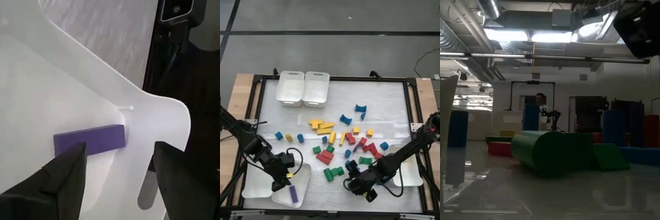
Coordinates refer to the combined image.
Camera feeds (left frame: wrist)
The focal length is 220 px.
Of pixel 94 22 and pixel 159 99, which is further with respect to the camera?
pixel 94 22

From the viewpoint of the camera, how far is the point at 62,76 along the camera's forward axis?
0.217 metres

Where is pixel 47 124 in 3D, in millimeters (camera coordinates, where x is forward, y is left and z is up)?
(205, 59, -14)

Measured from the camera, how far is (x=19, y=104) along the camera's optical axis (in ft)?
0.626

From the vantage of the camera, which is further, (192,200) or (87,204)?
(87,204)

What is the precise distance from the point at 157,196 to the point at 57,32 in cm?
15.4

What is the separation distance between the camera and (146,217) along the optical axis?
0.615 ft

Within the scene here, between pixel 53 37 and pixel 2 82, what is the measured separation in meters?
0.060

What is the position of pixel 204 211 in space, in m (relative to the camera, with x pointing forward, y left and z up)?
(0.064, -0.026, -0.029)

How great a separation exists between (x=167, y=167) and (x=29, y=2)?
0.409 ft

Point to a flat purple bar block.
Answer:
(89, 139)

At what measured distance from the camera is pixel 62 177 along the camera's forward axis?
2.68 inches

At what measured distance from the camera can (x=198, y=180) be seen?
6.8cm

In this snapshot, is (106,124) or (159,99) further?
(106,124)

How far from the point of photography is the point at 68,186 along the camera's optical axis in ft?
0.228

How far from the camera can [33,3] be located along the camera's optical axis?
0.447 feet

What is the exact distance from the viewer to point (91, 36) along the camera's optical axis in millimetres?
240
